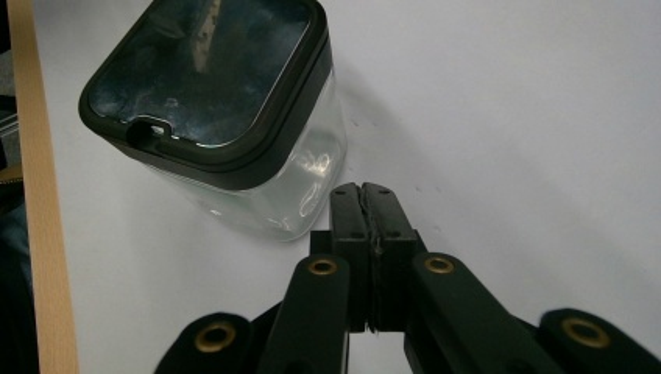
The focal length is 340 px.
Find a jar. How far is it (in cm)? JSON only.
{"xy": [226, 117], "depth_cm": 10.8}
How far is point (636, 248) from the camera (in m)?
0.15
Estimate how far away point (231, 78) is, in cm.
11.4
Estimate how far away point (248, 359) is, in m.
0.05
